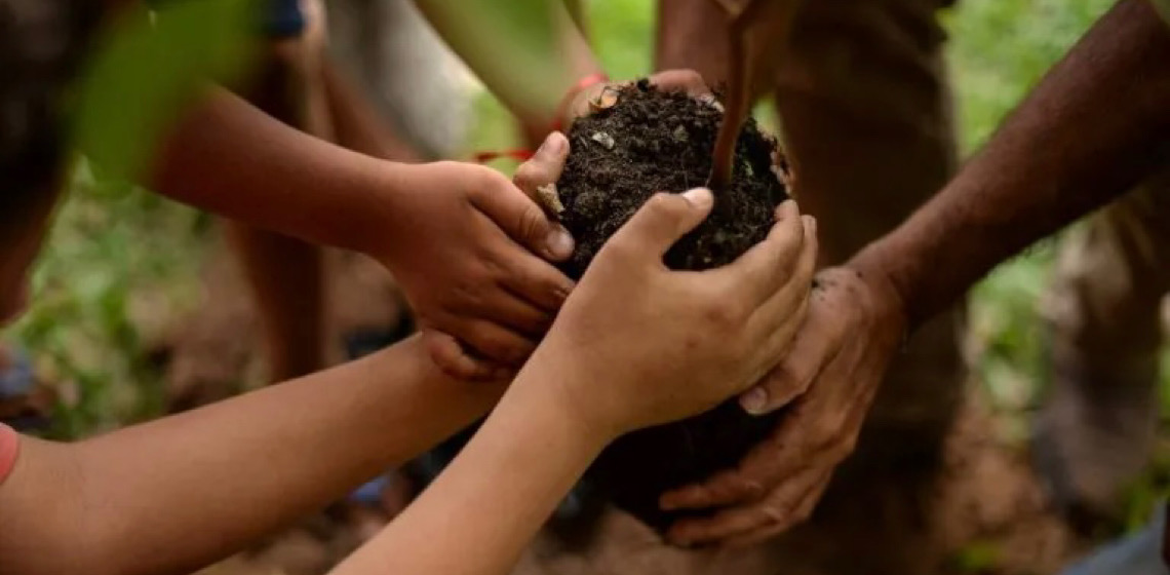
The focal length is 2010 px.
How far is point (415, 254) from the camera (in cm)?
83.8
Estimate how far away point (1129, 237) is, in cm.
114.6
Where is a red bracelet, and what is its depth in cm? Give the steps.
Position in the image: (554, 121)
Edge pixels: (478, 163), (603, 74)
Apparent size = √((603 − 478)² + (163 − 74)²) = 153 px
True size ≈ 6.9 cm
Distance from the camera = focal length × true size ÷ apparent size = 2010 × 6.9 ÷ 153 = 90.6 cm
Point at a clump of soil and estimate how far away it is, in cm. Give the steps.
Position in the image: (736, 225)
Edge pixels: (662, 91), (673, 516)
Apparent size = √((673 − 662)² + (516 − 91)²) = 425 px
True size ≈ 17.3 cm
Distance from the camera = focal length × true size ÷ apparent size = 2010 × 17.3 ÷ 425 = 81.8 cm
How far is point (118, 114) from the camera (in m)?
0.49
